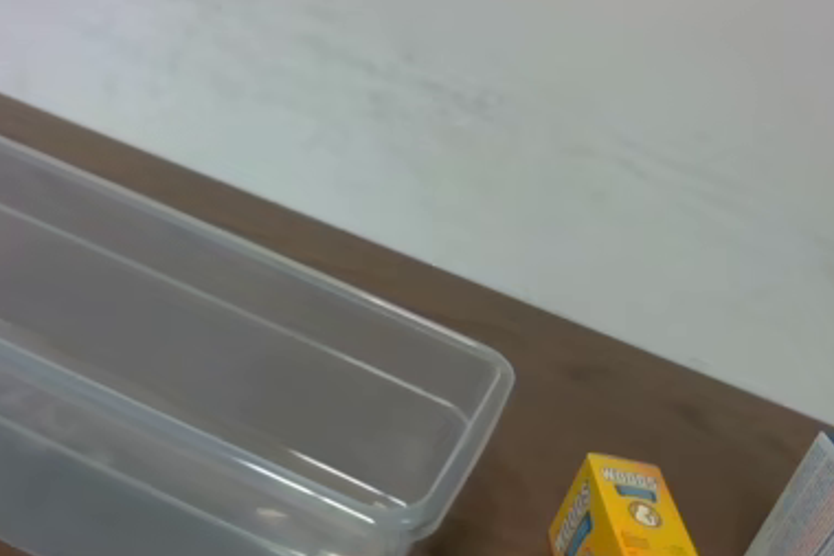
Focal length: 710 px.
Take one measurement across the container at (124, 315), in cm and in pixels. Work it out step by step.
Real span ≈ 15.8 cm
Opposite edges: (24, 548), (174, 211)
Span in pixels = sqrt((174 - 24)^2 + (548 - 211)^2) = 369 px
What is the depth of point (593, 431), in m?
0.481
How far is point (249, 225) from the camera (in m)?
0.571
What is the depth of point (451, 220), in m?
0.598
